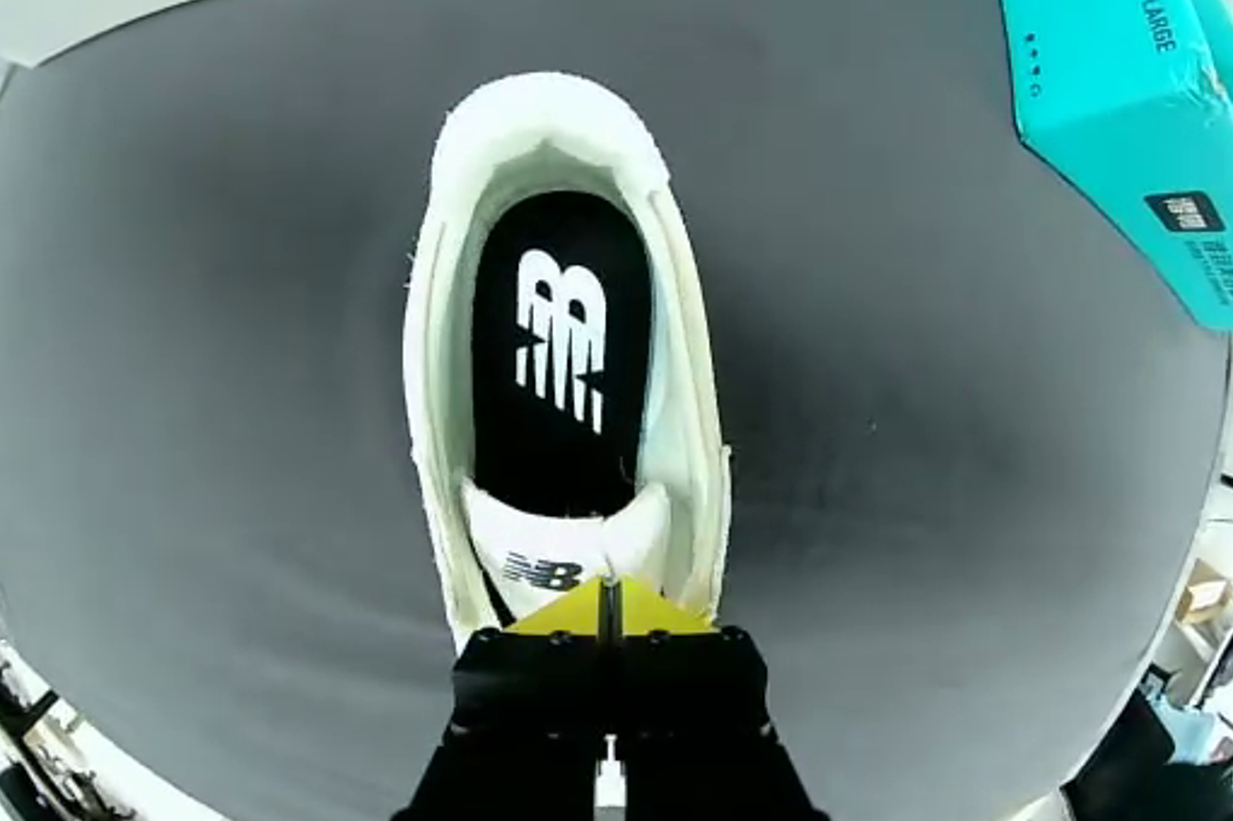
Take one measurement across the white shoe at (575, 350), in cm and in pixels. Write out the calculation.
Physical size ≈ 7.6 cm
Edges: (404, 375), (705, 332)
Apparent size = √((705 - 404)² + (375 - 332)²) = 304 px
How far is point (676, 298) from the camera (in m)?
0.116
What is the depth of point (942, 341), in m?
0.217
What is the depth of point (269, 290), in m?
0.189
